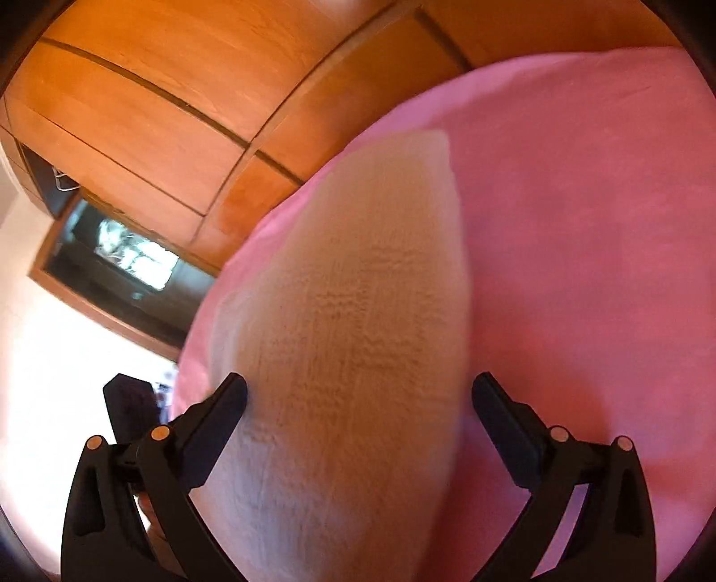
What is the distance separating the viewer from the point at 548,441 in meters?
0.052

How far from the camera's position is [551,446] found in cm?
5.0

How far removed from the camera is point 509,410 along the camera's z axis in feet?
0.228

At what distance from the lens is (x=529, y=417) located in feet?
0.208

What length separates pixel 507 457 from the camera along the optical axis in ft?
0.208

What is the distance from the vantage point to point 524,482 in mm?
52

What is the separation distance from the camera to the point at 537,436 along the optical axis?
5.6 centimetres
